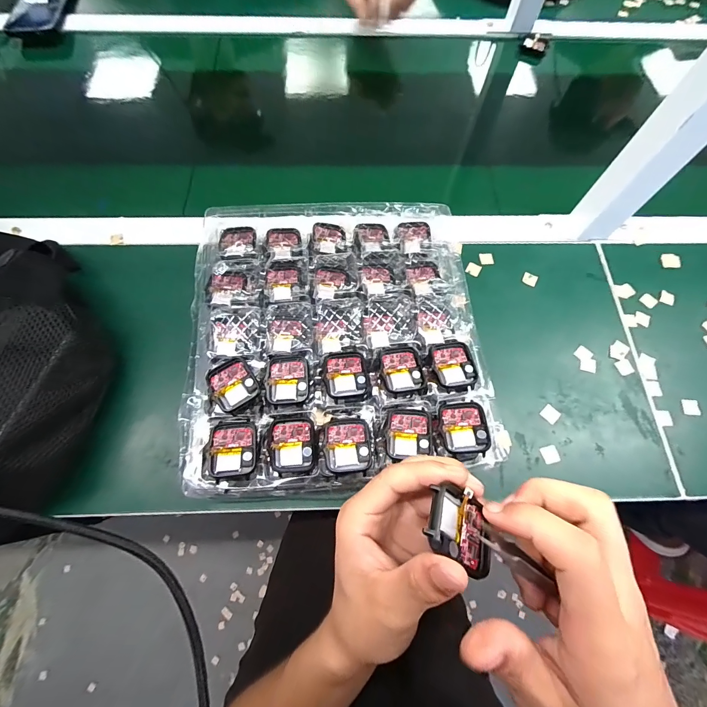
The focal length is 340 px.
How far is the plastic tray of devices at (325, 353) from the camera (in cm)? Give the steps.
Opposite edges: (180, 443), (511, 443)
True size ~ 31.7 cm
Size in pixels = 511 - 180 = 331 px
Depth = focal length * true size / size in pixels = 340 * 31.7 / 331 = 32.6 cm
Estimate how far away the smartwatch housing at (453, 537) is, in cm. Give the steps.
Opposite edges: (451, 483), (470, 577)
True size ~ 5.1 cm
Size in pixels = sqrt((470 - 451)**2 + (577 - 483)**2) = 96 px
Depth = focal length * true size / size in pixels = 340 * 5.1 / 96 = 18.1 cm
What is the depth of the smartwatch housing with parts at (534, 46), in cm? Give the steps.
Opposite edges: (518, 45), (545, 54)
True size ~ 4.8 cm
Size in pixels = sqrt((545 - 518)**2 + (54 - 45)**2) = 28 px
Depth = focal length * true size / size in pixels = 340 * 4.8 / 28 = 58.3 cm
